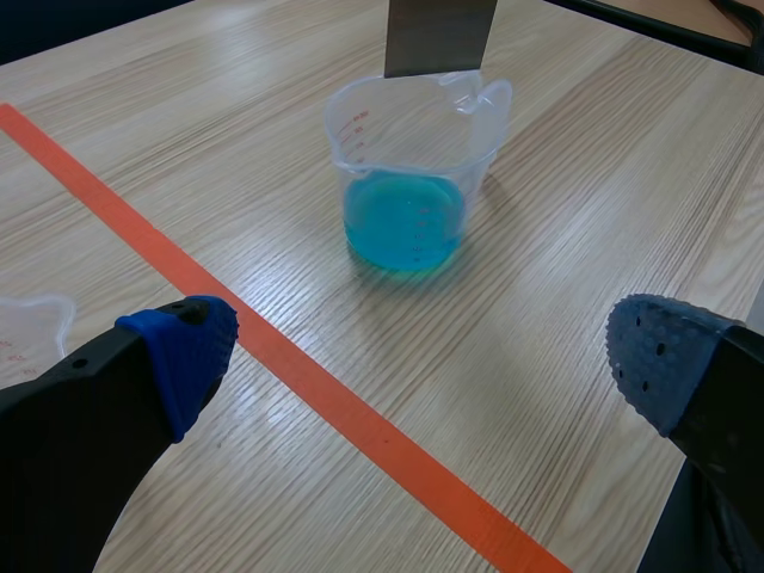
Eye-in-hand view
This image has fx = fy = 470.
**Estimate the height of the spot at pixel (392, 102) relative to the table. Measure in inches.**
2.7

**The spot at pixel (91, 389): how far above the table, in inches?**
6.0

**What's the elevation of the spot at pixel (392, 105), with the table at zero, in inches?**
2.7

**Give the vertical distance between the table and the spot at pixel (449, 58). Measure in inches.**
5.1

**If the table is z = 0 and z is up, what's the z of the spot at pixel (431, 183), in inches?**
2.8

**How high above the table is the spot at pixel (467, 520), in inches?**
0.0

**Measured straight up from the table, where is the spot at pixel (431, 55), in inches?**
5.1

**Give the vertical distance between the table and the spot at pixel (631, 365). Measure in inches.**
5.6

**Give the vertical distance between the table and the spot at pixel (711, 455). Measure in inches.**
5.9

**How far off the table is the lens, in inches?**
8.9

